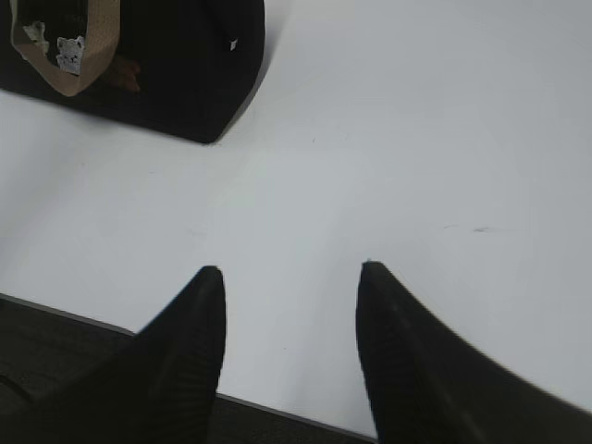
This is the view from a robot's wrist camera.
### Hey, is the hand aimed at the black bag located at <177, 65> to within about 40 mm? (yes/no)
no

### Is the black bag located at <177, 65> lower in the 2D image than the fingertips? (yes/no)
No.

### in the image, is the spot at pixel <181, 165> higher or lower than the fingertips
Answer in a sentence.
In the image, the spot at pixel <181, 165> appears higher than the fingertips.

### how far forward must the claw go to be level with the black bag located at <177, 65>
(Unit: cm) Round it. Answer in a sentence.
Measured along the approach axis, the fingertips are short of the black bag located at <177, 65> by 30 cm.

